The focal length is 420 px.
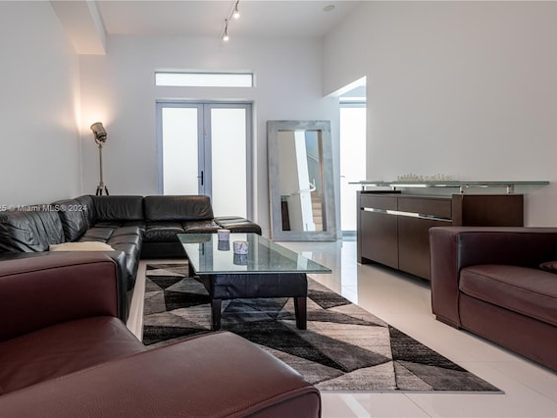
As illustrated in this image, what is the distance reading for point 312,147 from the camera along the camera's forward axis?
695 cm

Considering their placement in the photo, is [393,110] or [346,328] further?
[393,110]

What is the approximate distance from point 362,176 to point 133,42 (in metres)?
4.25

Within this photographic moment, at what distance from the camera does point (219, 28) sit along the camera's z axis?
250 inches

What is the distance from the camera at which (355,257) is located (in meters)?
5.14

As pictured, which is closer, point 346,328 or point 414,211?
point 346,328

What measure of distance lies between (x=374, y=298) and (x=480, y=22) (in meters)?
2.42

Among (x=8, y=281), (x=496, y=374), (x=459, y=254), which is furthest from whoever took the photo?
(x=459, y=254)

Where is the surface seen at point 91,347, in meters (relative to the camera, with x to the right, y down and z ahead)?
(-0.50, 0.37, 1.12)

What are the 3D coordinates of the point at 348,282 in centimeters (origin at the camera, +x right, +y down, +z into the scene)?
(62, 65, 377)

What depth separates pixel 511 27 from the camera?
3170mm

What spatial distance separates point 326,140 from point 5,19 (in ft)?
15.4

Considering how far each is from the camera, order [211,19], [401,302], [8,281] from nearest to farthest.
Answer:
[8,281] → [401,302] → [211,19]

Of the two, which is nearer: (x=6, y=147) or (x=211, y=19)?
(x=6, y=147)

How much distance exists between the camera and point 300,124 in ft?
22.5

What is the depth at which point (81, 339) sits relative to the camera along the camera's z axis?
1.18 meters

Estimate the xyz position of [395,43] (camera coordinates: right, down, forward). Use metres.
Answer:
(1.31, -1.84, 4.75)

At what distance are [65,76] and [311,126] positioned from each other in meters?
3.59

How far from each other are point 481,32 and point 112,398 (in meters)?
3.87

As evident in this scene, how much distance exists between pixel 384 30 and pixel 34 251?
14.2 feet

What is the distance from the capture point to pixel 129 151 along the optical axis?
654cm

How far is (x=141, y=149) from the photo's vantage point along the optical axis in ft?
21.6

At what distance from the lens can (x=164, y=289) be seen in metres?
3.43
